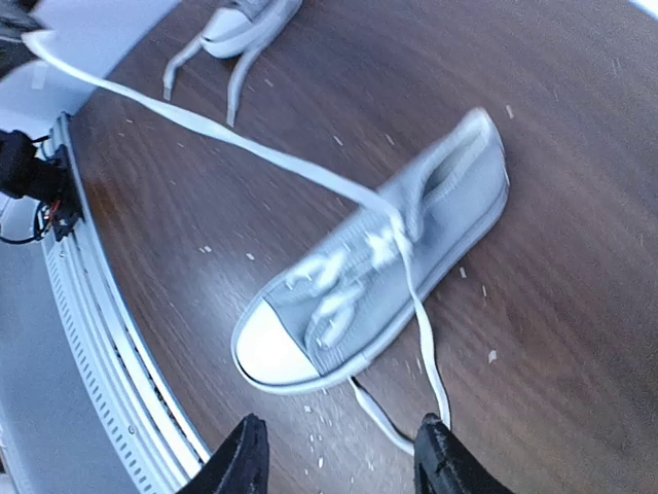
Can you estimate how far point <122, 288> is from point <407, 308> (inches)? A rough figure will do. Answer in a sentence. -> From point <407, 308> to point <122, 288> it is 13 inches.
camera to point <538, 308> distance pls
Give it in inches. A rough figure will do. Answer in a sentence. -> The estimated depth of point <538, 308> from the camera is 9 inches.
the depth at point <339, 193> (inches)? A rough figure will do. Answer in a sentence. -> In camera coordinates, point <339, 193> has a depth of 12 inches.
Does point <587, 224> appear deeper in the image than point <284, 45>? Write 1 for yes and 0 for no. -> 0
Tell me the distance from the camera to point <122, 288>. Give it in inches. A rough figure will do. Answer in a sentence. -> Point <122, 288> is at a depth of 14 inches.
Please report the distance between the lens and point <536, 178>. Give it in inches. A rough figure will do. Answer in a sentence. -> Measured from the camera, point <536, 178> is 10 inches away.
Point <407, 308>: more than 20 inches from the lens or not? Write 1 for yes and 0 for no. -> 0
